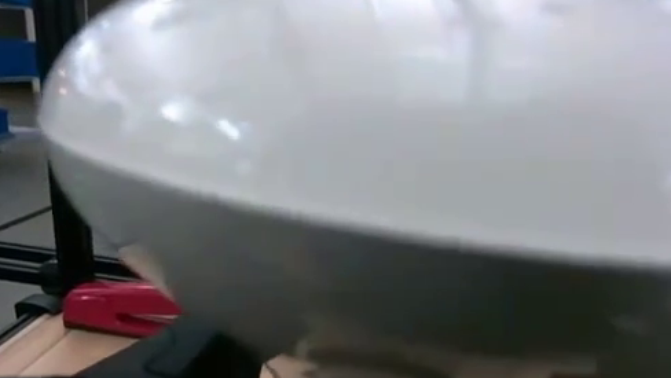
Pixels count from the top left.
Is the distance from the camera to the spot at (8, 257) greater than the distance to the spot at (11, 359)? Yes
What's the camera depth reading for the spot at (41, 370), in m? 0.403 meters
What distance is there between the spot at (103, 265) and the spot at (190, 353), in m? 0.579 meters
Tell me the distance from the viewpoint to the spot at (103, 265). (in m) 0.567 meters
delta depth the spot at (57, 360) vs the spot at (190, 353), in m? 0.353 meters
In the actual world, the spot at (11, 359) is how far from the spot at (8, 257), in m? 0.215 meters
Where along the depth axis is the spot at (11, 249), counting from the camera, in m? 0.586 meters
